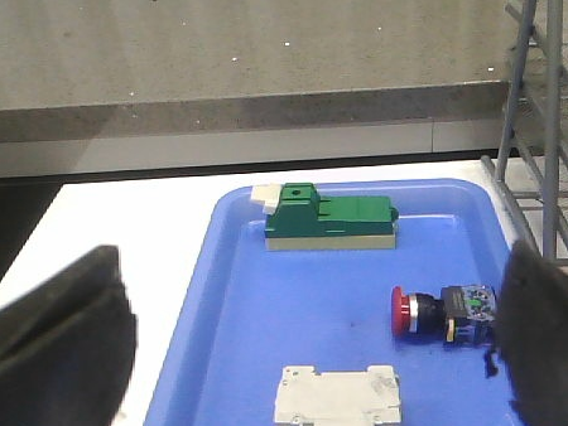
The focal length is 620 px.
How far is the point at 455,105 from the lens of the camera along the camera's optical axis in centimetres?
63.6

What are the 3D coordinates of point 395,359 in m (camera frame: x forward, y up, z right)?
(0.459, -0.106, 0.081)

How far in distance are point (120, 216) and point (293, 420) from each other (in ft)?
1.107

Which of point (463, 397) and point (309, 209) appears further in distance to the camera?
point (309, 209)

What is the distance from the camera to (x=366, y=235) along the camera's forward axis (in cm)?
55.7

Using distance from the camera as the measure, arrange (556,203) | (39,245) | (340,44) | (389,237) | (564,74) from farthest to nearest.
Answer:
(340,44), (39,245), (389,237), (556,203), (564,74)

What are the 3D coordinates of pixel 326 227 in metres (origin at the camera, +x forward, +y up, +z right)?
(0.557, -0.013, 0.038)

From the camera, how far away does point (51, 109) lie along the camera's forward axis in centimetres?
66.4

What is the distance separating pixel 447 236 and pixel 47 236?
38.8 centimetres

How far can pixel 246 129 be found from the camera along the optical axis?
26.38 inches

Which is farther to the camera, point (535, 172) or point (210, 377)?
point (535, 172)

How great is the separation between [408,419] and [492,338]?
9.1 cm

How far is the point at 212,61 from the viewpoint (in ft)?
2.412

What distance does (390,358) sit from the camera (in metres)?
0.460

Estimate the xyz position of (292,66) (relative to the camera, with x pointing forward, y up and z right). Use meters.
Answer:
(0.702, 0.169, 0.009)

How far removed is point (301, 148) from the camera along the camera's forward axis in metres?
0.682

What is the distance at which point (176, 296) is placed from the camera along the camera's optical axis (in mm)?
543

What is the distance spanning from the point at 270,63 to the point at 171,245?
25.1cm

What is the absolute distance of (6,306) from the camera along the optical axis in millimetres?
85

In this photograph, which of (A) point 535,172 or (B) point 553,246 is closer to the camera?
(B) point 553,246

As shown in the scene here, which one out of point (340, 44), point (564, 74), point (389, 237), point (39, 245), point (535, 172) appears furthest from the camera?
point (340, 44)

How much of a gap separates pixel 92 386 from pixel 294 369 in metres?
0.331

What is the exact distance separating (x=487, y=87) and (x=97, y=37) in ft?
1.735
